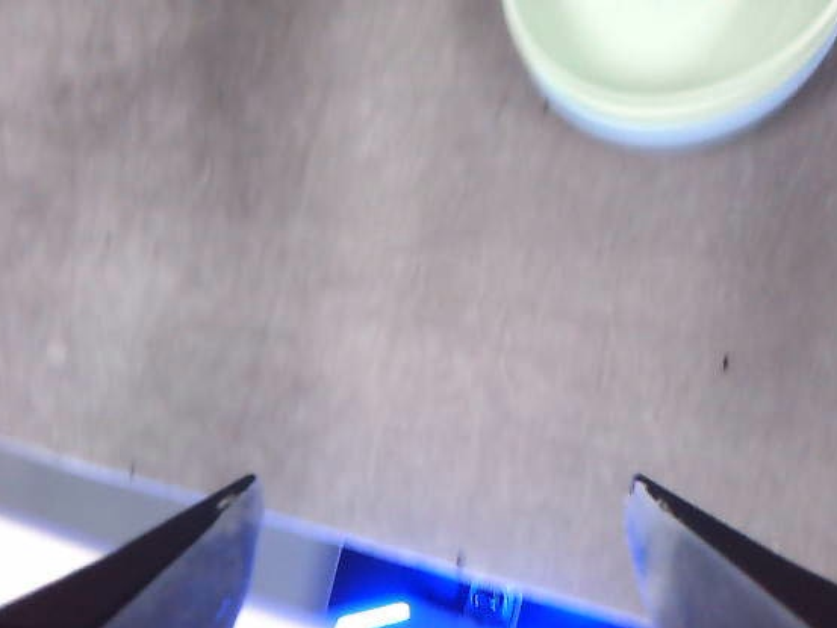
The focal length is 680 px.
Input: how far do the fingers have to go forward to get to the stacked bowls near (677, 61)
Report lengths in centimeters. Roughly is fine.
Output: 24 centimeters
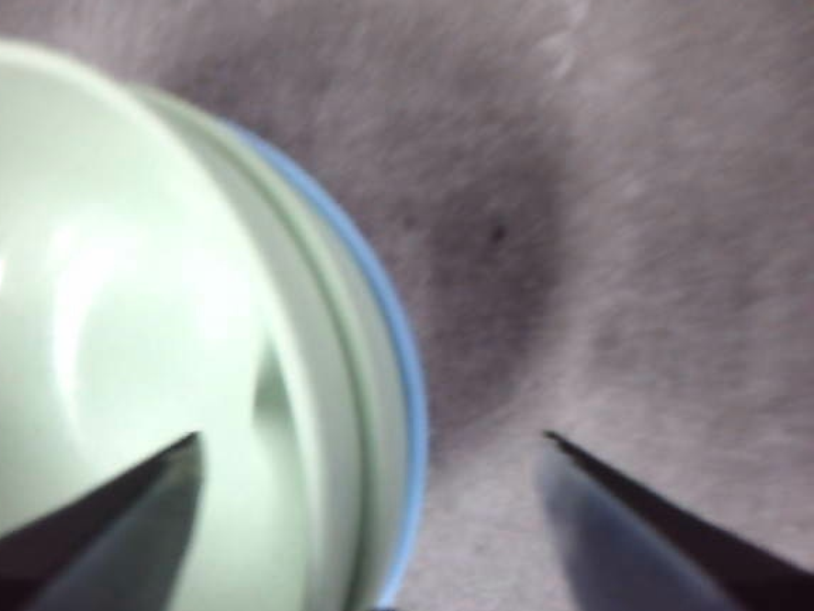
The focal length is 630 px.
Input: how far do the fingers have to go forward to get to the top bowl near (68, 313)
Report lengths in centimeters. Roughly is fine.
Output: 4 centimeters
